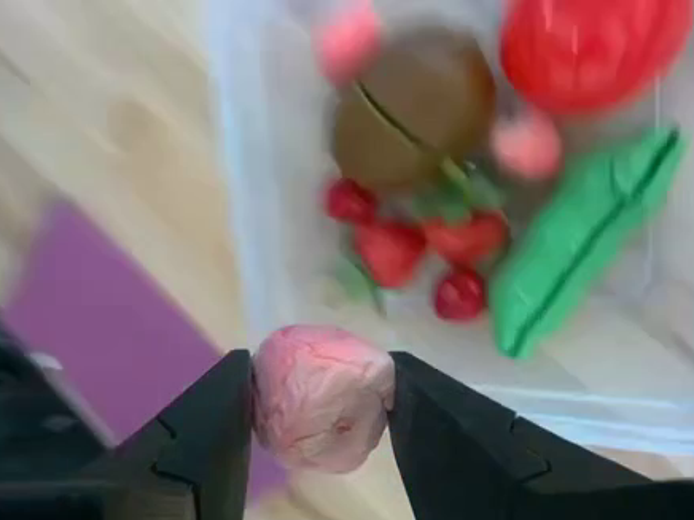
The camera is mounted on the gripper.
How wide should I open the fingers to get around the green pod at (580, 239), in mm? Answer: 30
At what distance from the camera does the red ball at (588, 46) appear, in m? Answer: 0.153
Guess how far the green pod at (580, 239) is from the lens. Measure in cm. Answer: 17.7
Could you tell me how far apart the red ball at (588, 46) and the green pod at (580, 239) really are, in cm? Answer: 6.1
